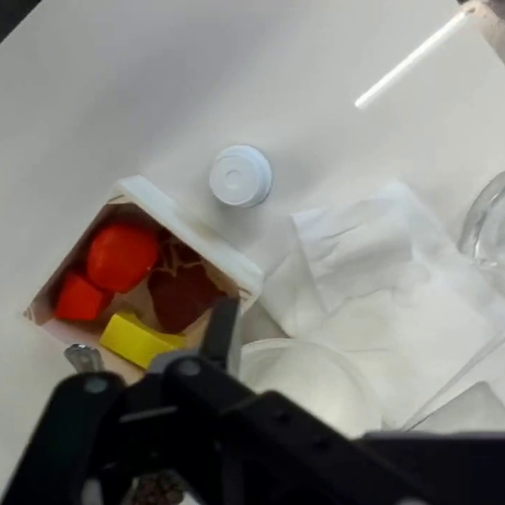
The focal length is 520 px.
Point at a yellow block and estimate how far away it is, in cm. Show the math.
Location: (129, 338)
Endpoints: (133, 362), (148, 327)
Size in pixels = sqrt((148 - 133)^2 + (362 - 327)^2) = 38 px
Physical size: about 3.2 cm
Depth = focal length * physical size / size in pixels = 520 * 3.2 / 38 = 43.8 cm
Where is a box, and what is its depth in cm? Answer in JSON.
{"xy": [234, 265], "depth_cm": 40.0}
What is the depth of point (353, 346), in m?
0.444
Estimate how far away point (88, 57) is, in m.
0.409
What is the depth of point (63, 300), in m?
0.407
